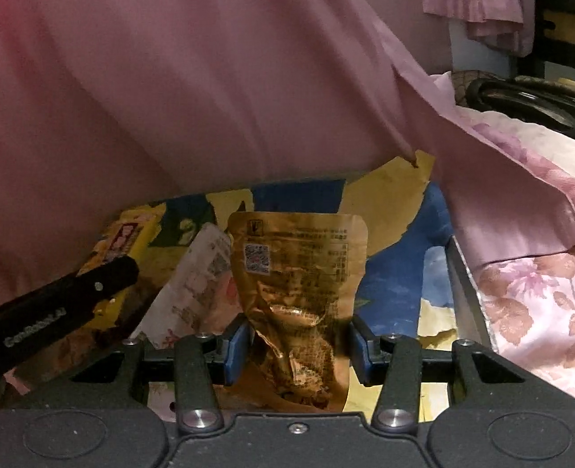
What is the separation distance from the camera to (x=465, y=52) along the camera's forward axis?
1.644 feet

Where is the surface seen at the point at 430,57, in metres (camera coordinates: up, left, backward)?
(0.315, -0.251, -0.493)

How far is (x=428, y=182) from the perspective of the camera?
0.283m

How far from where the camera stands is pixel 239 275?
134 mm

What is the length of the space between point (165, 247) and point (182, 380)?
30.5 cm

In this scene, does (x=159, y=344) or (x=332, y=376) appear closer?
(x=332, y=376)

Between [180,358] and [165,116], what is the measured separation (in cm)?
28.3

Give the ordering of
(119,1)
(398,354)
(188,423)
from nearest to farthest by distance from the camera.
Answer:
(188,423) < (398,354) < (119,1)

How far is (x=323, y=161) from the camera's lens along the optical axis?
34.2 cm

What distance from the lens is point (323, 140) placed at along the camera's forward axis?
1.079 feet

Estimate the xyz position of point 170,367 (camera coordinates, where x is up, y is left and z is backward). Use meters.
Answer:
(-0.038, 0.034, -0.087)

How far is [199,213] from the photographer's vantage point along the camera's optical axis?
0.368 metres

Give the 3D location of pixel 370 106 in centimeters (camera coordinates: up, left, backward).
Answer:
(11.8, -7.6, -28.7)

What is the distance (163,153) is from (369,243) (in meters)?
0.231

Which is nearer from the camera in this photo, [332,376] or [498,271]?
[332,376]

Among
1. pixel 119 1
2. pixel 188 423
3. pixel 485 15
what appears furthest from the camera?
pixel 485 15

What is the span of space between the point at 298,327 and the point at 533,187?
23.2cm

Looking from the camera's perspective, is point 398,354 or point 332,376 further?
point 332,376

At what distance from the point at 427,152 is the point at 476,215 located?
0.077 metres

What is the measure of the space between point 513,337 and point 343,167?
0.234m

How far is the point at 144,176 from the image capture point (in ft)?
1.215

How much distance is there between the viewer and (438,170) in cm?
28.6

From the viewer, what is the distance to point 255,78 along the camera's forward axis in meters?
0.299
